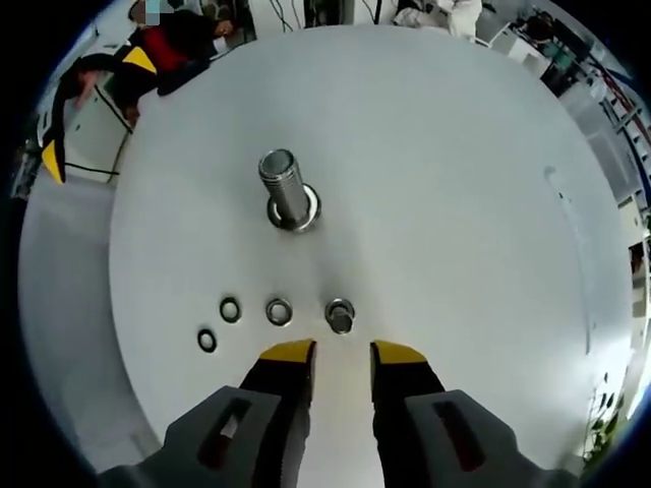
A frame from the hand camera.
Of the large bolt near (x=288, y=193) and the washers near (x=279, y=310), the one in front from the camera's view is the large bolt.
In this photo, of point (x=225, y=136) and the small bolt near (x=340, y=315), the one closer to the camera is the small bolt near (x=340, y=315).
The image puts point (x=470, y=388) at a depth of 12 centimeters.
